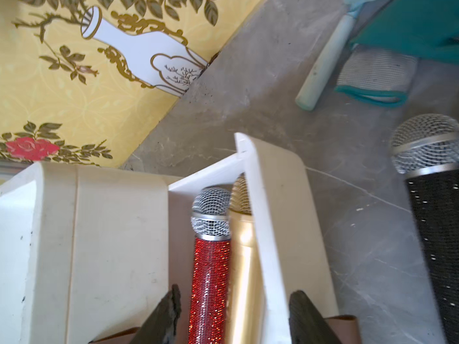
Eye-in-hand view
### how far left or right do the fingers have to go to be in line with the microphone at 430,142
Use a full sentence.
For the fingers to line up with the microphone at 430,142, the hand should shift 15.0 centimeters right.

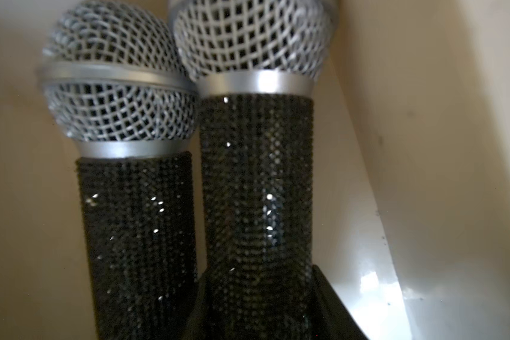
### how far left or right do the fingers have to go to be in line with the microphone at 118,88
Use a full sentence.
For the fingers to line up with the microphone at 118,88, the hand should shift 4.8 centimeters left.

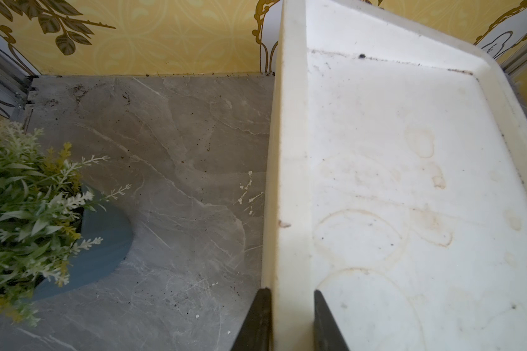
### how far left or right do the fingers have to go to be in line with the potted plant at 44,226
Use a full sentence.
For the fingers to line up with the potted plant at 44,226, the hand should shift 19.7 centimeters left.

